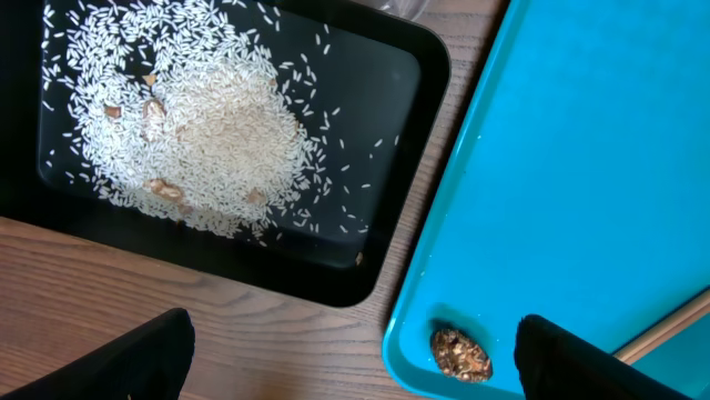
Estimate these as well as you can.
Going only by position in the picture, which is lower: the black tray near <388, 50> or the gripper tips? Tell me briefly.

In the picture, the gripper tips appear lower than the black tray near <388, 50>.

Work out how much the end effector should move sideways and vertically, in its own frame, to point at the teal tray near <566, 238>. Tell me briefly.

Move 6.4 in right and 2.9 in down.

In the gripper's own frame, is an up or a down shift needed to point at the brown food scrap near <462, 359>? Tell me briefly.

Move down.

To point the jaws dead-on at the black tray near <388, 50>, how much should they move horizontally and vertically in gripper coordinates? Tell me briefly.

You'd move 0.9 in right and 2.2 in up.

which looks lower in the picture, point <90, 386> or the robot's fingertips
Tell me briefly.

Point <90, 386> is lower in the picture.

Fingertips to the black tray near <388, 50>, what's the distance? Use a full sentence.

Measured from the fingertips, the black tray near <388, 50> is 7.6 in away.

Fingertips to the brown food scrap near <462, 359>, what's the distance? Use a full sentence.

Measured from the fingertips, the brown food scrap near <462, 359> is 8.6 in away.

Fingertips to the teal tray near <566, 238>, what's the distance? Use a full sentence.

Measured from the fingertips, the teal tray near <566, 238> is 9.5 in away.

